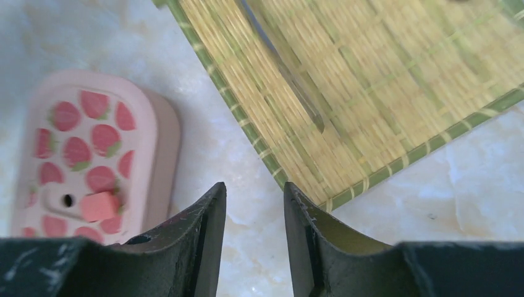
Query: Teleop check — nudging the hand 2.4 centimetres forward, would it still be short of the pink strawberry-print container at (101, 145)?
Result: Yes
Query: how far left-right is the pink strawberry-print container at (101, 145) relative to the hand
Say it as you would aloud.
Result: Eleven centimetres left
